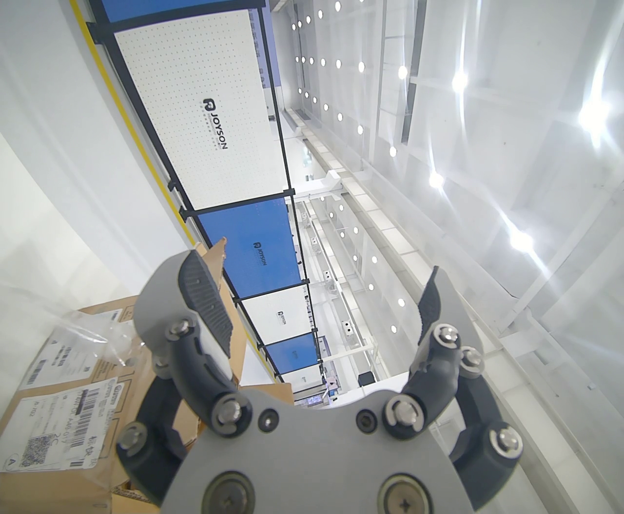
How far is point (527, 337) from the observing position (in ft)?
16.702

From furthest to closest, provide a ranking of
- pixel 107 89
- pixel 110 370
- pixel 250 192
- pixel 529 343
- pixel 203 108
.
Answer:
1. pixel 529 343
2. pixel 250 192
3. pixel 203 108
4. pixel 107 89
5. pixel 110 370

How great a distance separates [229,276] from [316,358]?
3001 millimetres

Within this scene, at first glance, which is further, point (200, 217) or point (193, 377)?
point (200, 217)

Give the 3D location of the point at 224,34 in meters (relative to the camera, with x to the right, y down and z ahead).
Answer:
(-0.694, -1.642, 1.607)

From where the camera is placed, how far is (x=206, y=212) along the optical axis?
98.21 inches

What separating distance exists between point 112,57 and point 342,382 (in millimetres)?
6911

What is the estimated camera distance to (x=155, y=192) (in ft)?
6.373

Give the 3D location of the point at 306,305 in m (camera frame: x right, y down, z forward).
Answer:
(-0.190, 0.817, 3.889)

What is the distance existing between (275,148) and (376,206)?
567.6 centimetres

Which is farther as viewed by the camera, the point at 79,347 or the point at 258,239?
the point at 258,239

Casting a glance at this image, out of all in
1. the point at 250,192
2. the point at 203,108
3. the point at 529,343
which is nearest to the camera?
the point at 203,108

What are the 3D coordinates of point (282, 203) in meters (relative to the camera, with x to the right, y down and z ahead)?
(-0.396, -0.610, 2.649)

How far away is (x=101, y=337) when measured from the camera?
24.7cm

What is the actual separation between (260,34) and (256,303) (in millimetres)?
3109

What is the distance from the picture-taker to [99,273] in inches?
15.18

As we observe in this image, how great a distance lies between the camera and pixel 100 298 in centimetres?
37.4

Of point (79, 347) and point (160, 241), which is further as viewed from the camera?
point (160, 241)

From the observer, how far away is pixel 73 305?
32.2 centimetres

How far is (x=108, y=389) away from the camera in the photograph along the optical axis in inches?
7.93

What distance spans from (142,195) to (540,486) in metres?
7.707

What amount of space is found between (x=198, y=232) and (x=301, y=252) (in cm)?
128.5

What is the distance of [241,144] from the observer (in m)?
2.138
